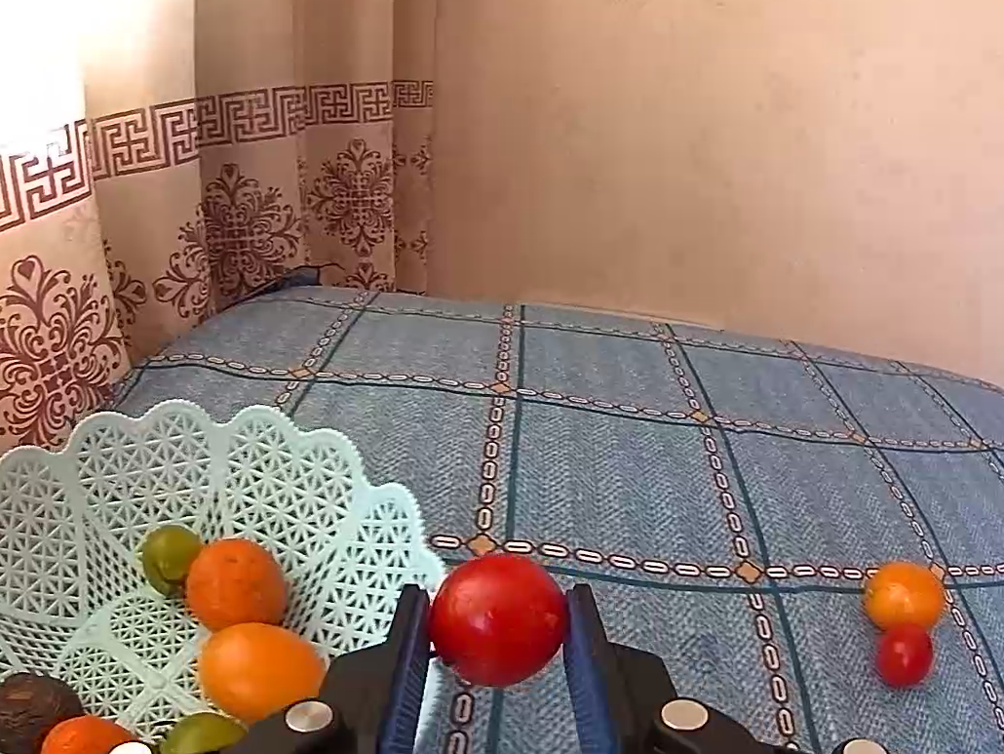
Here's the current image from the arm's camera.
**Question:** Which way should the orange fruit at x=251, y=670 slide to reach the nearer side edge of the photo, right or left?
**Answer:** left

**Question:** If this photo were converted to a disparity image with closer points shown lighter, which would be darker, the orange fruit at x=251, y=670 or the red fruit at x=500, y=617?
**Answer:** the orange fruit

**Question:** If the camera's near clipping plane were pushed steadily outward, which of the orange fruit at x=251, y=670 or the red fruit at x=500, y=617 would get clipped first?
**Answer:** the red fruit

**Question:** Want the orange fruit at x=251, y=670 farther from the image centre? Push it from which side, left or right?
**Answer:** right

